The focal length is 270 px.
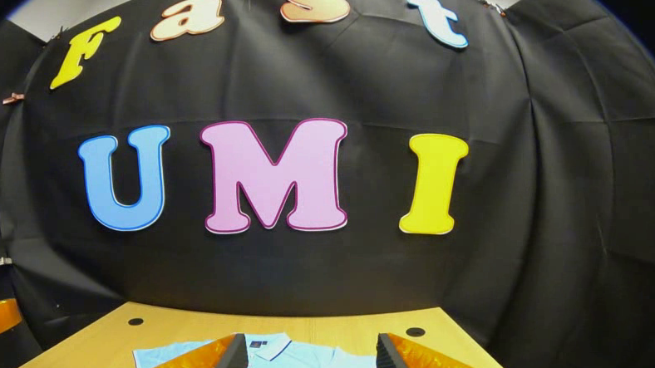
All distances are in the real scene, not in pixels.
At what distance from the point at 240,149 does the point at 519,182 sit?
31.01 inches

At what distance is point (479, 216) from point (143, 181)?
0.92 metres

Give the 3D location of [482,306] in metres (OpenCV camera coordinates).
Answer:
(0.515, 0.423, 0.671)

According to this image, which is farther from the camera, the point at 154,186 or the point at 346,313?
the point at 346,313

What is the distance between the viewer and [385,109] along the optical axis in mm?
639

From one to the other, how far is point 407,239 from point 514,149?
1.525 ft

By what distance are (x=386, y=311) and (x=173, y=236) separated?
657mm

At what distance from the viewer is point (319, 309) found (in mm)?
684

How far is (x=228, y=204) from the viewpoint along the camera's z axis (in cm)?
60.5

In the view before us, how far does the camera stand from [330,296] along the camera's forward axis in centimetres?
67.8

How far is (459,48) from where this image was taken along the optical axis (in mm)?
657

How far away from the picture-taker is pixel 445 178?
0.66 metres

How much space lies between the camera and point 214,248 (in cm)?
61.9

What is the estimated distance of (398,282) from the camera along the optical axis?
2.247ft

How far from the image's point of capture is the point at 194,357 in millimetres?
89

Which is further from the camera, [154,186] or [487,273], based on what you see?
[487,273]

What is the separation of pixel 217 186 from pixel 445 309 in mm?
795

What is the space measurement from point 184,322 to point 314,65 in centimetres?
87.2

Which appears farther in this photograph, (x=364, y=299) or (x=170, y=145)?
(x=364, y=299)

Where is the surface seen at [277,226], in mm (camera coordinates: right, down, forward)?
(-122, 115, 629)

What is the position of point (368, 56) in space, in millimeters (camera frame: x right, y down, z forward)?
(113, -391, 633)
